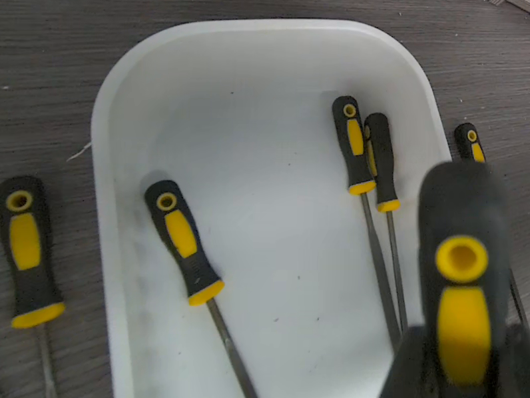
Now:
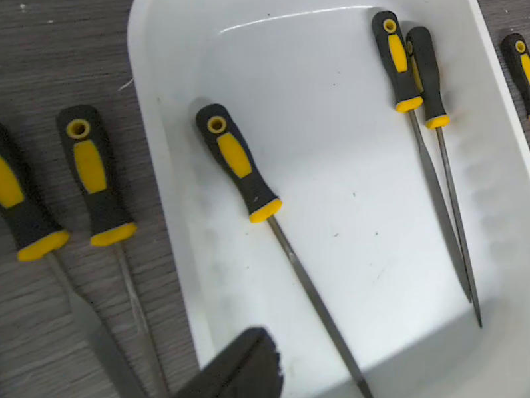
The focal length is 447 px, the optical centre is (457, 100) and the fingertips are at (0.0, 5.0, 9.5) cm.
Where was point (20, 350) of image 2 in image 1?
out of view
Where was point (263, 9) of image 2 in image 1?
[228, 88]
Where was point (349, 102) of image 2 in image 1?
[304, 182]
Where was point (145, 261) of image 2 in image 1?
[69, 344]
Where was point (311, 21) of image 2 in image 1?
[274, 100]
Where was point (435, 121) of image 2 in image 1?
[386, 205]
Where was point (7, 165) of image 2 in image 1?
out of view
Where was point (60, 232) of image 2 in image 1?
out of view
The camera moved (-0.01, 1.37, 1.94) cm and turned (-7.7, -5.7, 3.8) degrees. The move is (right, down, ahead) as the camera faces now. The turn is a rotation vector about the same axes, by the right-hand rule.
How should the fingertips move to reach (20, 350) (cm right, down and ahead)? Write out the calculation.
Same point in image 1: out of view, so can't triangulate
Depth by eye ~ 18.6 cm
Right of the camera ~ -18.3 cm
Down from the camera ~ 9.8 cm
From the fingertips = (right, down, depth) - fingertips = (-18.3, 9.8, 18.6) - (0.0, 5.0, 9.5) = (-18.3, 4.8, 9.1) cm
Between the fingers? no
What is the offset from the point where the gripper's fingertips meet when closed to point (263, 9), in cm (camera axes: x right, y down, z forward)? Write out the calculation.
Same point in image 1: (228, 88)
Lens distortion: small, but non-square pixels can throw off triangulation
Depth by eye ~ 25.2 cm
Right of the camera ~ -11.0 cm
Down from the camera ~ -4.8 cm
From the fingertips = (right, down, depth) - fingertips = (-11.0, -4.8, 25.2) - (0.0, 5.0, 9.5) = (-11.0, -9.8, 15.7) cm
Between the fingers? no
